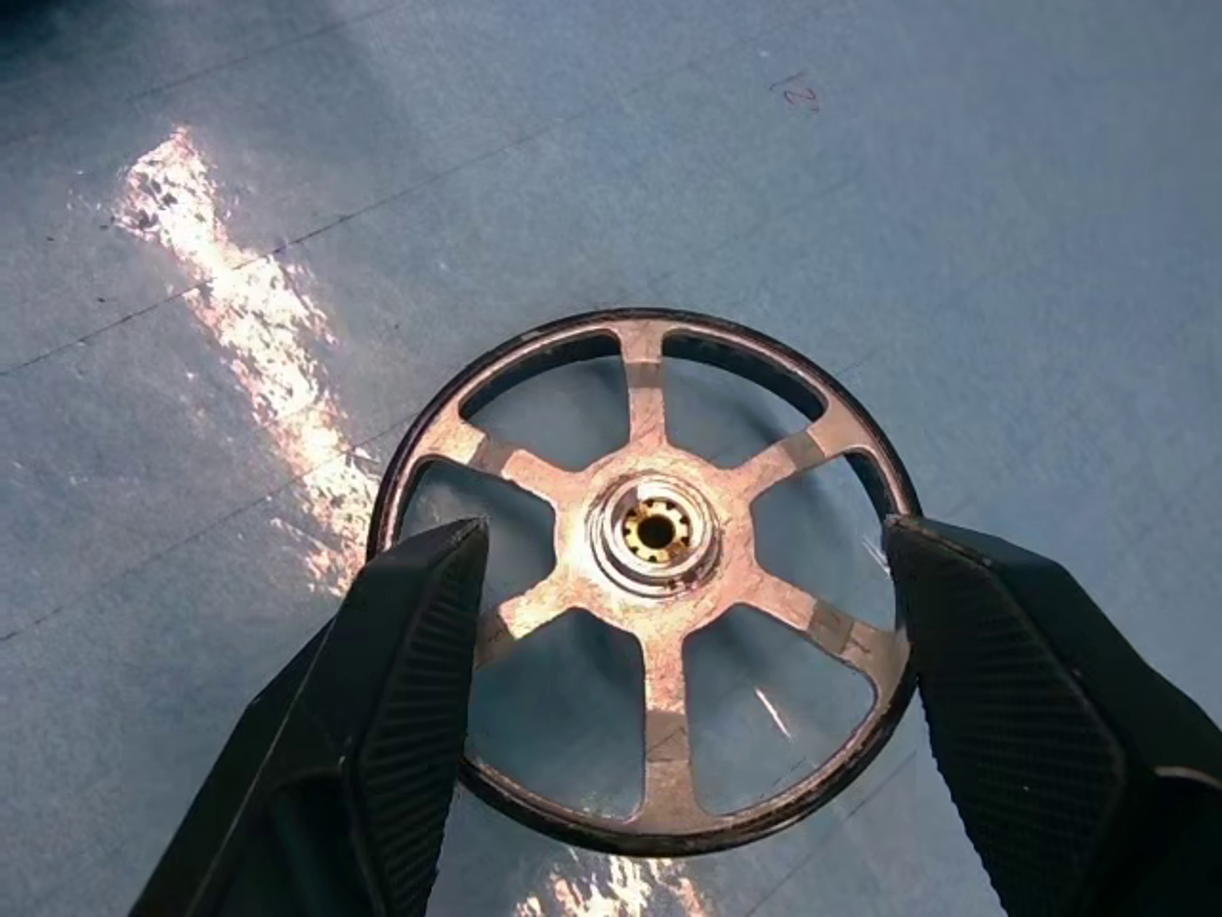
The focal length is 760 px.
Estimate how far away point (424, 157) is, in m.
0.144
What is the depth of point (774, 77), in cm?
17.4
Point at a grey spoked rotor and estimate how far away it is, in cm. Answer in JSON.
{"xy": [655, 533], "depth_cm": 10.7}
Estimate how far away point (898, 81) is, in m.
0.185
